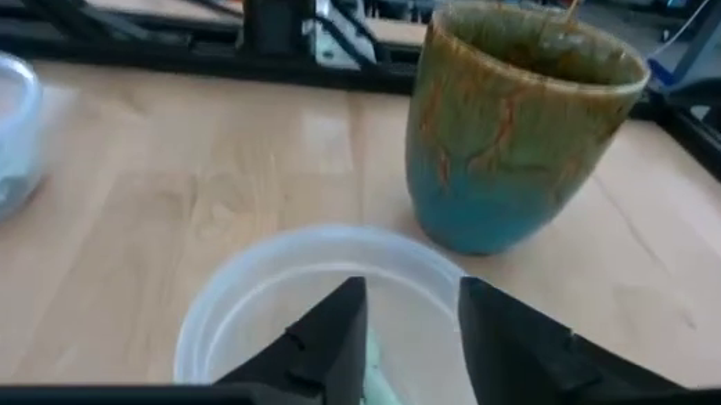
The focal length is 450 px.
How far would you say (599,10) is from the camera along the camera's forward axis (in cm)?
371.7

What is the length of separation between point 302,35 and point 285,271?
25.5 cm

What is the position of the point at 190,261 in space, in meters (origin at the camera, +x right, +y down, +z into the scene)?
(-0.084, 0.029, 0.220)

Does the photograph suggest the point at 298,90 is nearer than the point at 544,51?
No

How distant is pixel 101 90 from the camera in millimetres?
327

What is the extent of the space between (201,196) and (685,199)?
341 millimetres

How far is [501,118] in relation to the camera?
0.176 meters

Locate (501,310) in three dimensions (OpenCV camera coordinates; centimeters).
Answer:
(2.7, 2.1, 8.4)

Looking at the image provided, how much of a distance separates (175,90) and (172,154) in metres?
0.084

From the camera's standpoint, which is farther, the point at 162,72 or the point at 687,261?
the point at 162,72

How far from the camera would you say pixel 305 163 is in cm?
29.5

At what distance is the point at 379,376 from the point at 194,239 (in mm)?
120

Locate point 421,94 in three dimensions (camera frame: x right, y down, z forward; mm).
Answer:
(28, -50, 208)

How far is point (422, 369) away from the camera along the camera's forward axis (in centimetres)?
17.8

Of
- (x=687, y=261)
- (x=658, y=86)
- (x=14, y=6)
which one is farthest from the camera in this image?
(x=658, y=86)

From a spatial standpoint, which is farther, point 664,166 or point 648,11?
point 648,11

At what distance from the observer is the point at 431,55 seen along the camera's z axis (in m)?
0.196

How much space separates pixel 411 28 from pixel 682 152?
0.297m

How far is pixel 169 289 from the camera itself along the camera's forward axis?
0.677ft

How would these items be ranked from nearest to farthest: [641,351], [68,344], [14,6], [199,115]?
[68,344], [641,351], [199,115], [14,6]

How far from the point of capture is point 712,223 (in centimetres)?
30.9

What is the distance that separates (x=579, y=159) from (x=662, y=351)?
11.5cm

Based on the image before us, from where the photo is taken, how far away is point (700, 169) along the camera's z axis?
1.205 feet
